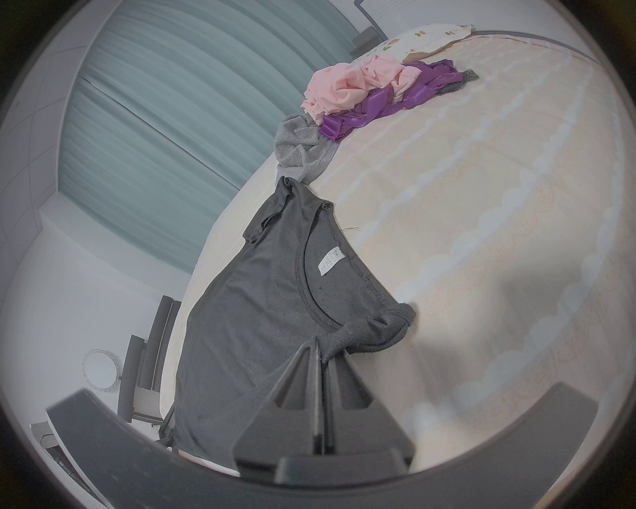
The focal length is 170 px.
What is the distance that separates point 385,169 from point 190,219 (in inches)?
82.63

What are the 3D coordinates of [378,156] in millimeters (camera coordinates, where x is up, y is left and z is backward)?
(136, -85, -213)

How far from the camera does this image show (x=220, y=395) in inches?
7.26

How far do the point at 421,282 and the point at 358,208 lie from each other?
0.371ft

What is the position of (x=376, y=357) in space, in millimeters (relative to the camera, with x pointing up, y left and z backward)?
(-70, -40, -103)

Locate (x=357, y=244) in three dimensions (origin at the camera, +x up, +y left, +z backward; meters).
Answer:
(0.010, -0.040, -0.168)

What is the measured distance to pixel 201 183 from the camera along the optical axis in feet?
4.51

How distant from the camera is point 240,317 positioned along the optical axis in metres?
0.24

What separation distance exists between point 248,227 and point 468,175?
0.37 m

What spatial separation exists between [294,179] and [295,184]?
0.02 m

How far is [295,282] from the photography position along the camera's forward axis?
0.645 ft

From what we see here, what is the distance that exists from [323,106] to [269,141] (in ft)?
3.96

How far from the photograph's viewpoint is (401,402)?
78 millimetres

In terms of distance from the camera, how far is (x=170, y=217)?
1549 millimetres

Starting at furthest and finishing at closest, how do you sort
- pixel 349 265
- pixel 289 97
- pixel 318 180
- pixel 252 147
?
1. pixel 252 147
2. pixel 289 97
3. pixel 318 180
4. pixel 349 265

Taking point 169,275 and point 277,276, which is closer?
point 277,276

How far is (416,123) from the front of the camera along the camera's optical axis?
0.19m

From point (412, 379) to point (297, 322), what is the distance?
0.12m

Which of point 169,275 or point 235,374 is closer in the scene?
point 235,374

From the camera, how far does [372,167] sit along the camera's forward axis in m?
0.21

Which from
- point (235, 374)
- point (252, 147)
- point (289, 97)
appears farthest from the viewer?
point (252, 147)

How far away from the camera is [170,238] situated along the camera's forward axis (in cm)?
174.9

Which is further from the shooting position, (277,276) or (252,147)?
(252,147)
